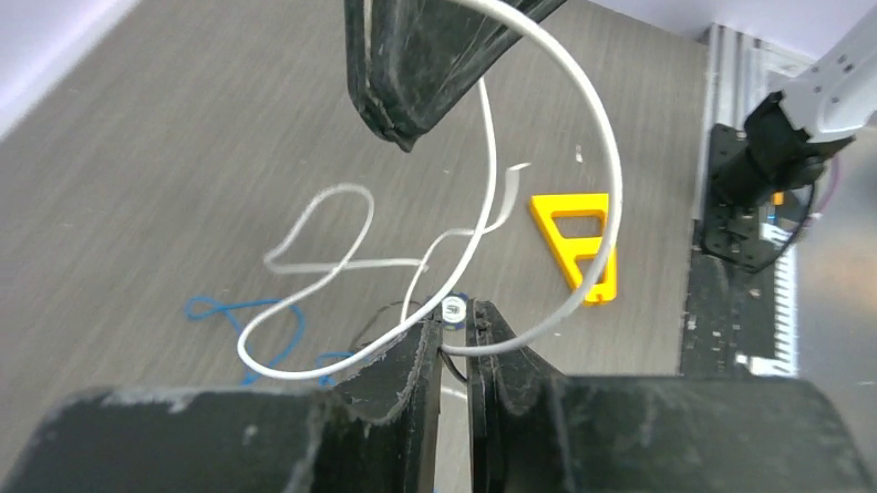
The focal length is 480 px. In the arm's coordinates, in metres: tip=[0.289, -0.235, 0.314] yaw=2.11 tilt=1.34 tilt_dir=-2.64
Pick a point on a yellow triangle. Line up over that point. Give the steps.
Yellow triangle: at (553, 206)
Where the gripper would land: (416, 425)
Error right in the image ≈ 0.137 m
Error up in the image ≈ 0.223 m
Image right, in the arm's axes = (cos(yaw), sin(yaw)) = (cos(2.11), sin(2.11)) = (-0.513, 0.858)
Image up, in the arm's axes = (-sin(yaw), cos(yaw)) = (-0.858, -0.513)
Move = error right × image right + error up × image up = 0.137 × (-0.513, 0.858) + 0.223 × (-0.858, -0.513) = (-0.262, 0.003) m
Goal = tip + move = (0.289, -0.235) + (-0.262, 0.003) = (0.027, -0.232) m
Distance to move = √((-0.262)² + 0.003²) = 0.262 m
Lined up before the move (within 0.02 m)? 0.262 ≥ 0.02, so no
